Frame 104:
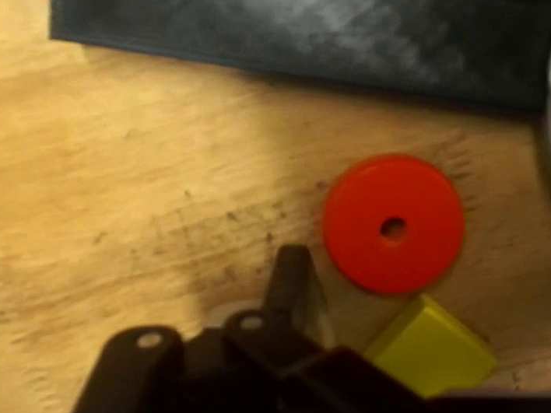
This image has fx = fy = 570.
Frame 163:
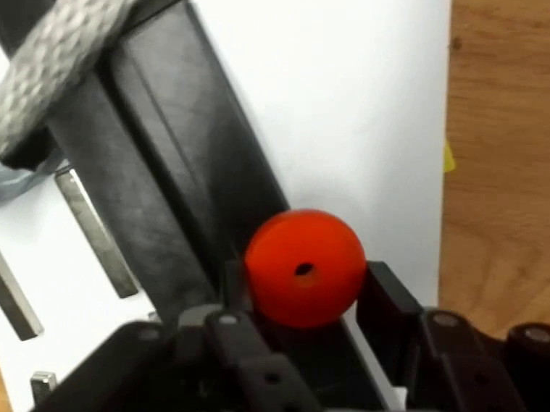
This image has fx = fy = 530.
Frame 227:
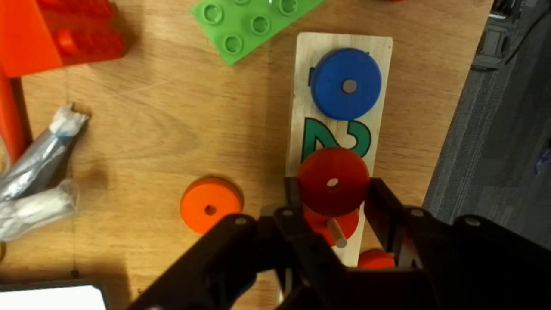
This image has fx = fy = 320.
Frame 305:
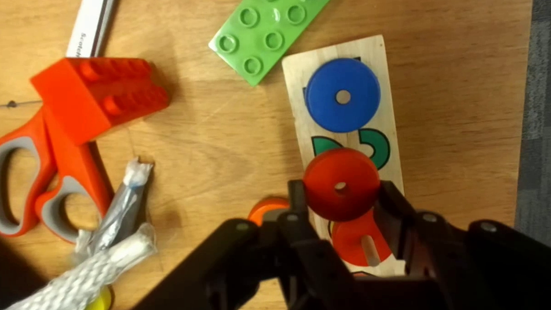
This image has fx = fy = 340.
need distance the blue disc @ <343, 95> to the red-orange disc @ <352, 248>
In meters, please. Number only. 0.083
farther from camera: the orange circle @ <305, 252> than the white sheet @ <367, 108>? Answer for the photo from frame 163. No
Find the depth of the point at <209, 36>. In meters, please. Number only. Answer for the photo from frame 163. 0.191
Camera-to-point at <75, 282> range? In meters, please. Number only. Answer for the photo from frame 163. 0.227
